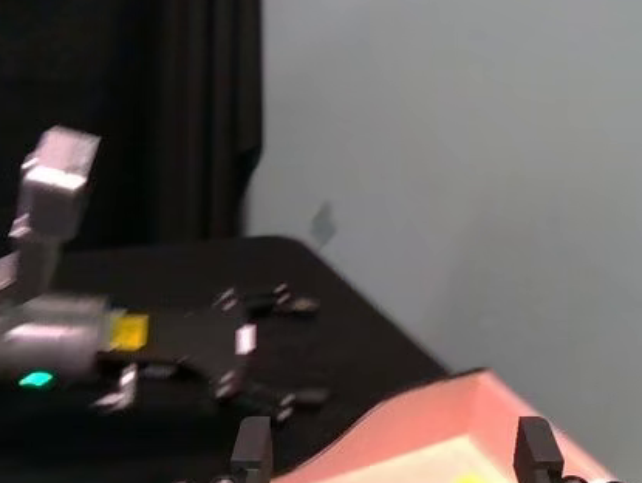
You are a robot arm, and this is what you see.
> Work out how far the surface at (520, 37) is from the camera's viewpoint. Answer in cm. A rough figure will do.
roughly 54 cm
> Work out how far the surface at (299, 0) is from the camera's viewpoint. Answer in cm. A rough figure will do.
roughly 88 cm
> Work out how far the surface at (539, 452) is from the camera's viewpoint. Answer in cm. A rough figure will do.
roughly 14 cm
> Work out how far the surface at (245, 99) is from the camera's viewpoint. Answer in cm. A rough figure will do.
roughly 100 cm
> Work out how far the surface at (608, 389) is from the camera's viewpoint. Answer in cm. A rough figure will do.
roughly 49 cm
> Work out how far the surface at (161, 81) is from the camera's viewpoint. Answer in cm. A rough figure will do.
roughly 98 cm
